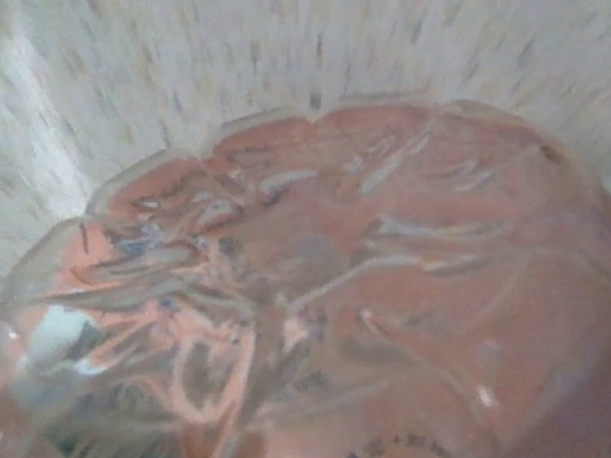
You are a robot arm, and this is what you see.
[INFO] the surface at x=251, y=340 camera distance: 18.2 cm
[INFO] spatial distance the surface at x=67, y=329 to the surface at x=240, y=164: 7.1 cm
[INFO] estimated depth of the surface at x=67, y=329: 19.0 cm
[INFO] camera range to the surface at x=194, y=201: 18.9 cm
